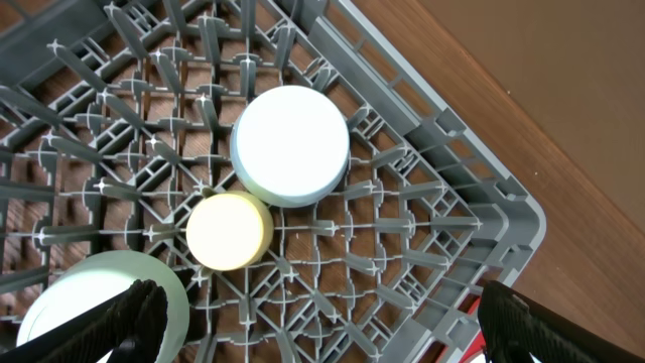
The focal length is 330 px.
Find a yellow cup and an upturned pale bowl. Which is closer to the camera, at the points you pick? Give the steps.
Yellow cup: at (229, 231), depth ≈ 24.4 cm
Upturned pale bowl: at (290, 143), depth ≈ 28.5 cm
Comparison: 24.4 < 28.5
Answer: yellow cup
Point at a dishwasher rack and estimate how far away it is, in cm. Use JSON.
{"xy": [474, 203], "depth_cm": 39.9}
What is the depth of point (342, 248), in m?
0.377
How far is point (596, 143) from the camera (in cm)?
48.7
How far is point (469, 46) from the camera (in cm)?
45.8
